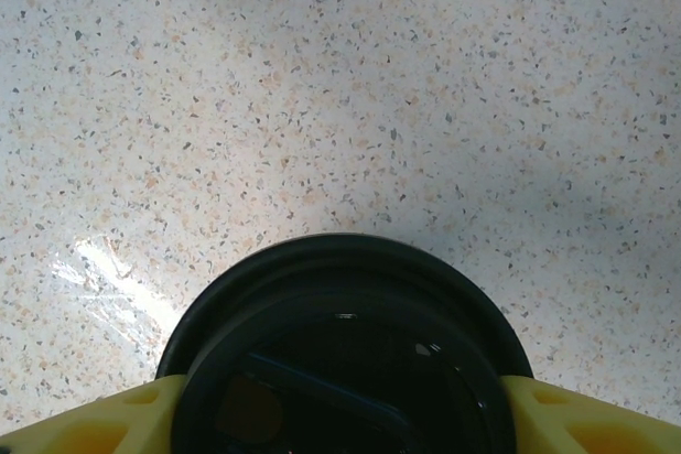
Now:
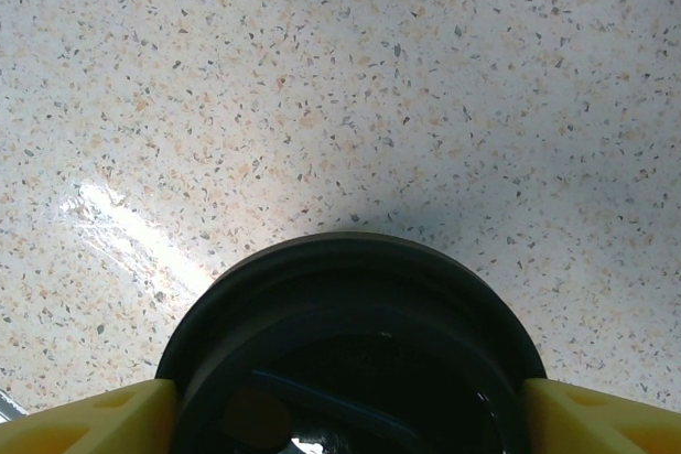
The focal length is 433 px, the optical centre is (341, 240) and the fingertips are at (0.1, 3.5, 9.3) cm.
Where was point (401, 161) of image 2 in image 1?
[399, 235]
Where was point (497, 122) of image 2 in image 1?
[488, 199]
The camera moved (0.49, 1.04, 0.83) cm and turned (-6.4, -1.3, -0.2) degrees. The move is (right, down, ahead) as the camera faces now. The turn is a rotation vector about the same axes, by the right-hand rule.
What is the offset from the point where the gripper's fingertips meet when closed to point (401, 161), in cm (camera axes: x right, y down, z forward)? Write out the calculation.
In image 1: (399, 235)
Lens distortion: small
With the camera's turn undone = (399, 235) rotated by (6.4, 1.3, 0.2) degrees = (410, 186)
Shift in y = 186 − 161 = 25 px
Pixels from centre = 186 − 240 = -54 px
Depth = (focal length × move down − pixels from centre × move ahead) / shift = (433 × 1.04 − (-54) × 0.83) / 25 = (450.32 − (-44.82)) / 25 = 495.14 / 25 = 19.8 cm
Right of the camera = (x − centre x) × depth / focal length = (401 − 341) × 19.8 / 433 = 2.7 cm
Down from the camera = (y − centre y) × depth / focal length = (161 − 240) × 19.8 / 433 = -3.6 cm
From the fingertips = (right, down, depth) − fingertips = (2.7, -3.6, 19.8) − (0.1, 3.5, 9.3) = (2.6, -7.1, 10.5) cm
If I closed now, would that point be between the fingertips? no
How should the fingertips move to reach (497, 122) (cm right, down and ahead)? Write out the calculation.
In image 1: (488, 199)
Lens distortion: small
With the camera's turn undone = (488, 199) rotated by (6.4, 1.3, 0.2) degrees = (502, 149)
Shift in y = 149 − 122 = 27 px
Pixels from centre = 149 − 240 = -91 px
Depth = (focal length × move down − pixels from centre × move ahead) / shift = (433 × 1.04 − (-91) × 0.83) / 27 = (450.32 − (-75.53)) / 27 = 525.85 / 27 = 19.5 cm
Right of the camera = (x − centre x) × depth / focal length = (497 − 341) × 19.5 / 433 = 7.0 cm
Down from the camera = (y − centre y) × depth / focal length = (122 − 240) × 19.5 / 433 = -5.3 cm
From the fingertips = (right, down, depth) − fingertips = (7.0, -5.3, 19.5) − (0.1, 3.5, 9.3) = (6.9, -8.8, 10.2) cm
If I closed now, would that point be between the fingertips? no
